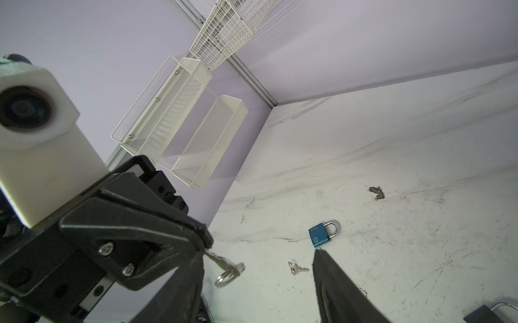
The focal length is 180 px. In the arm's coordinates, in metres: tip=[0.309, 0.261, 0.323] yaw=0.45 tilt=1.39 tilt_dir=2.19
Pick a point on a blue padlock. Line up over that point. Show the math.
Blue padlock: at (322, 234)
Where the gripper would land: below the image
Offset right in the image ~ -0.074 m
Offset up in the image ~ 0.146 m
Image right, in the arm's axes = (cos(yaw), sin(yaw)) = (cos(0.45), sin(0.45)) = (0.900, 0.435)
Image up, in the arm's axes = (-sin(yaw), cos(yaw)) = (-0.435, 0.900)
Move = offset right * image right + offset up * image up = -0.074 * (0.900, 0.435) + 0.146 * (-0.435, 0.900) = (-0.130, 0.099) m
New position = tip + move = (0.309, 0.261) + (-0.130, 0.099) = (0.179, 0.360) m
Distance to move = sqrt((-0.130)**2 + 0.099**2) = 0.163 m
Lined up before moving (within 0.02 m)? 0.163 >= 0.02, so no
